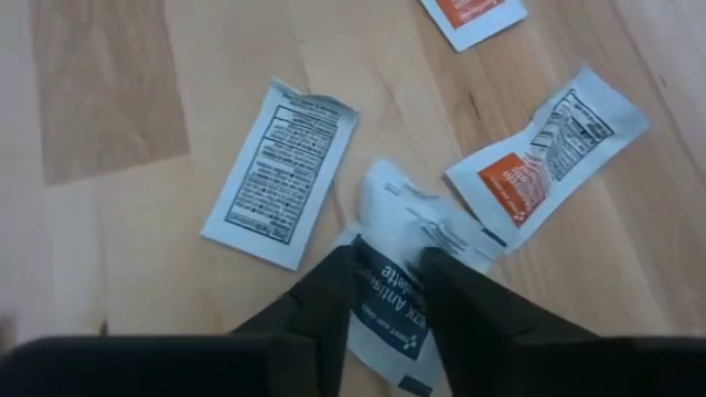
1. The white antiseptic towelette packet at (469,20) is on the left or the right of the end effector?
right
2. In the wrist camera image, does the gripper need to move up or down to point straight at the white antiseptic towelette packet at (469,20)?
up
